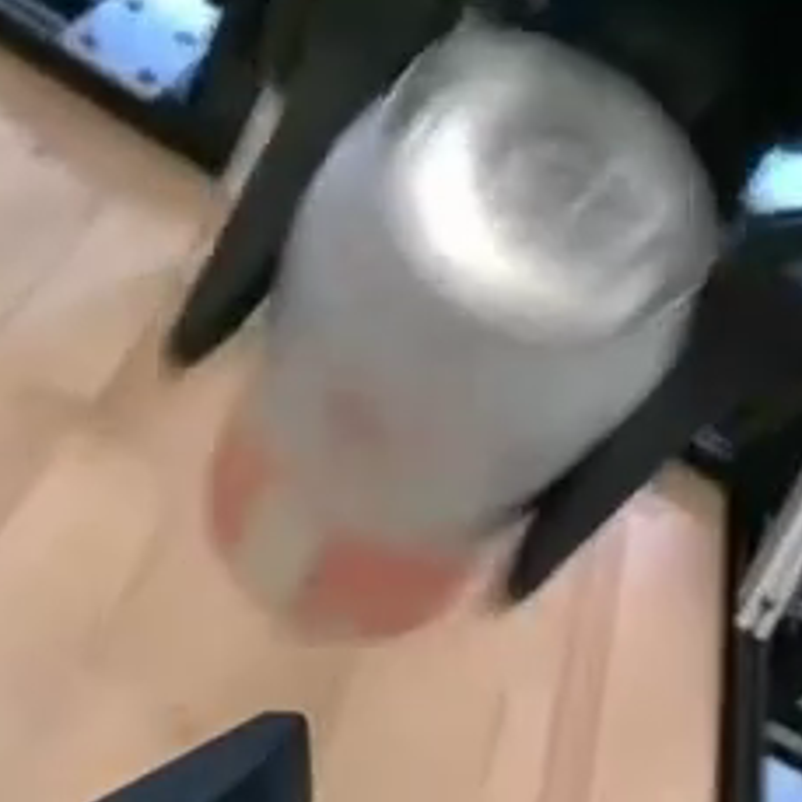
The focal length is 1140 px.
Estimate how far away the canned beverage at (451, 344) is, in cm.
17.8
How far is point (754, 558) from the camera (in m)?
0.666
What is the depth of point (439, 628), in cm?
50.4
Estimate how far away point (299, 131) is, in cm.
19.2
